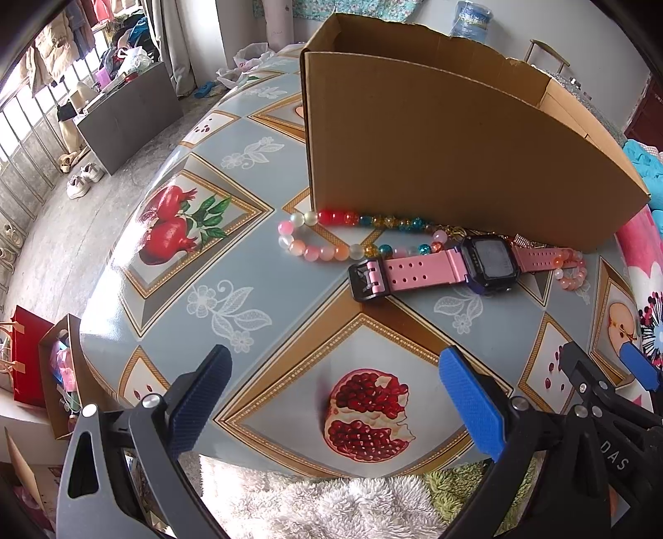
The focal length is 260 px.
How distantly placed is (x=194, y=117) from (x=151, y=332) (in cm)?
148.3

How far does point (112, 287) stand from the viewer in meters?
0.16

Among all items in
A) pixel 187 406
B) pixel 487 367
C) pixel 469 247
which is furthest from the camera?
pixel 469 247

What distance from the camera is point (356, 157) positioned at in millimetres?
133

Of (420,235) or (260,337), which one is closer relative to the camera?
(260,337)

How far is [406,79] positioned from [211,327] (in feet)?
0.59

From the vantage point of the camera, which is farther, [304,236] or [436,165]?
[304,236]

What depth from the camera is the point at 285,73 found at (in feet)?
1.03

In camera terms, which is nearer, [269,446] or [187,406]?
[187,406]

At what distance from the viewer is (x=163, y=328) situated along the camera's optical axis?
0.498ft

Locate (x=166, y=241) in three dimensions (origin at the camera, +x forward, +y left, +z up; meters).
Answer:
(0.180, 0.138, 0.031)

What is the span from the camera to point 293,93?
0.28 meters

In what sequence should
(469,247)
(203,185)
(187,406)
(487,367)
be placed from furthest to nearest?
(203,185), (469,247), (487,367), (187,406)

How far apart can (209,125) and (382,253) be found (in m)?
0.26

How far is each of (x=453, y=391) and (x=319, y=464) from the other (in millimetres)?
91

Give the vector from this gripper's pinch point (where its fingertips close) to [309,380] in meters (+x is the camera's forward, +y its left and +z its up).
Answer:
(0.013, 0.013, -0.025)

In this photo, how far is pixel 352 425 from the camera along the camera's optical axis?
13.3cm

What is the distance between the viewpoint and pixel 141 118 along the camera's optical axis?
870mm

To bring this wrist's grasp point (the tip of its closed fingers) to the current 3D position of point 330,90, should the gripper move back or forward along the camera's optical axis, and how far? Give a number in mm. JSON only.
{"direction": "back", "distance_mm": 37}

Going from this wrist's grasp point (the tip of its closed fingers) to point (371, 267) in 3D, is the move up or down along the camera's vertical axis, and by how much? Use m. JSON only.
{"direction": "up", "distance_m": 0.043}

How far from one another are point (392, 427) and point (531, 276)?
0.17 m

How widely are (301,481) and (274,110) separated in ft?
1.25

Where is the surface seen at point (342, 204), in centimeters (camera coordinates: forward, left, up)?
(17.3, -0.8, 5.2)

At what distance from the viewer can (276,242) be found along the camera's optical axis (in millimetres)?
181

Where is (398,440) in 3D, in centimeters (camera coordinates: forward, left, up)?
(12.9, -4.0, -9.7)

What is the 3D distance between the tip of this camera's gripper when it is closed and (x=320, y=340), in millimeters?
24

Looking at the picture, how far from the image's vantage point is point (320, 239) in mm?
182
